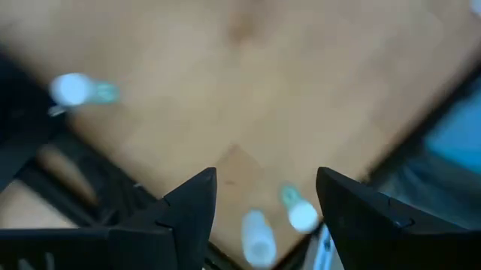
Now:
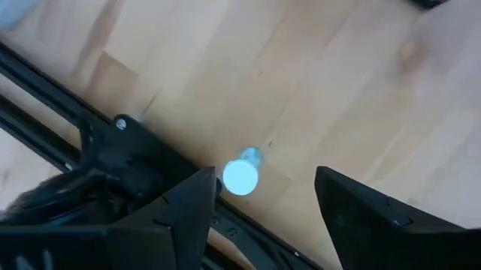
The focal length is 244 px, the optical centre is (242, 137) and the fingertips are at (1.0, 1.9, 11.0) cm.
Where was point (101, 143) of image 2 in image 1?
out of view
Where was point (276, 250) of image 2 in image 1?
[118, 179]
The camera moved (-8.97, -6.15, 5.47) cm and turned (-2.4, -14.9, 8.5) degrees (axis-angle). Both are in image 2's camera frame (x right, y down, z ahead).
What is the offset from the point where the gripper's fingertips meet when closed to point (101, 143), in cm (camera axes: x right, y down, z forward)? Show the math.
Match in image 1: out of view, so can't triangulate
Depth ≈ 24.0 cm
Right of the camera ≈ -14.1 cm
Down from the camera ≈ 0.6 cm
From the fingertips = (right, down, depth) - fingertips = (-14.1, 0.6, 24.0) - (1.0, 1.9, 11.0) = (-15.1, -1.3, 13.0) cm
Between the fingers? no
